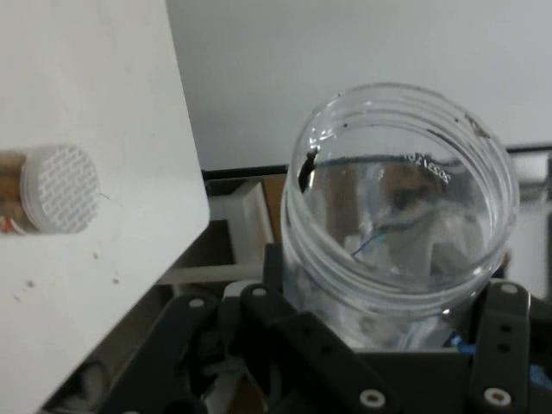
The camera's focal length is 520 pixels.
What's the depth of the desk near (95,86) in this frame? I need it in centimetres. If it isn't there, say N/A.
59.9
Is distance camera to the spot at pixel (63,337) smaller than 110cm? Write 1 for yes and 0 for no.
1
